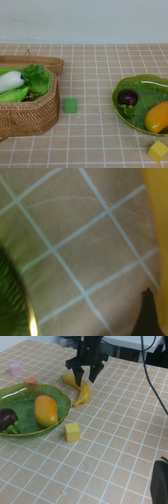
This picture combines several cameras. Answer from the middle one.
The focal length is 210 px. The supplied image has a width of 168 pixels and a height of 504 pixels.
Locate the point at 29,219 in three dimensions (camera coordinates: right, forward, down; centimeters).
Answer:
(-4.0, 16.6, -2.4)

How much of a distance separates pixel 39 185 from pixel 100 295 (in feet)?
0.307

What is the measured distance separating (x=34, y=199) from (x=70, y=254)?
48mm

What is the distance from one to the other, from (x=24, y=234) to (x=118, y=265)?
75mm

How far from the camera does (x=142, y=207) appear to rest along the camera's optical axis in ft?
0.482

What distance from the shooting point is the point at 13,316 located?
0.586ft

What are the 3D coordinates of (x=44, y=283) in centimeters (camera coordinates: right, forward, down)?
(-3.1, 17.3, 2.4)

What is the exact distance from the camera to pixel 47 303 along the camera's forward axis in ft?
0.578

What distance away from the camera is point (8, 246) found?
6.80 inches

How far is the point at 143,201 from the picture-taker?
0.146m

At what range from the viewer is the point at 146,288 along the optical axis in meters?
0.157

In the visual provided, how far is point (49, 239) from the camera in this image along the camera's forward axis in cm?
16.5

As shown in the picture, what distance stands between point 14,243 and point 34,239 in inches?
0.63

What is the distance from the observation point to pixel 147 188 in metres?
0.133

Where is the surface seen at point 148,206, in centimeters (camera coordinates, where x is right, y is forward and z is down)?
(4.6, 14.6, -3.2)

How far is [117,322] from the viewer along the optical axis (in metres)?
0.167

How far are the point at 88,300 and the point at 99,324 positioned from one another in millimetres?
22

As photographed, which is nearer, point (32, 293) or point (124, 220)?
point (124, 220)

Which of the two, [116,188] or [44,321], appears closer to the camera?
[116,188]

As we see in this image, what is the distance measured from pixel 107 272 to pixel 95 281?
1.3cm
